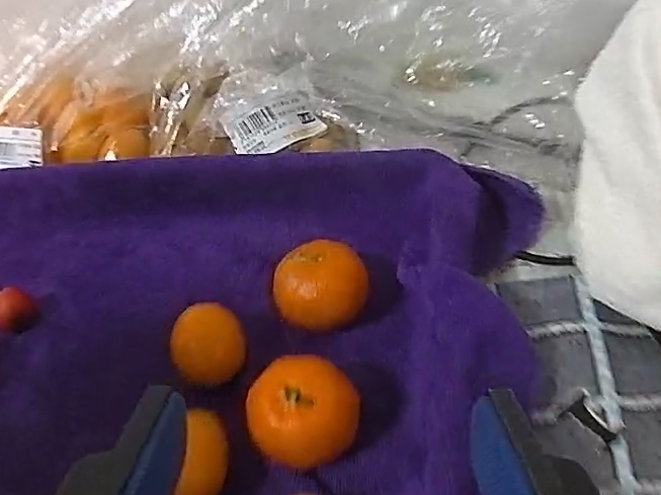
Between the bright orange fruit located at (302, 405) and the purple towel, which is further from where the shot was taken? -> The purple towel is the more distant one.
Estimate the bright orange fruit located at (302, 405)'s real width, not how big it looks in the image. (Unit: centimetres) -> Best guess: 4.2 centimeters.
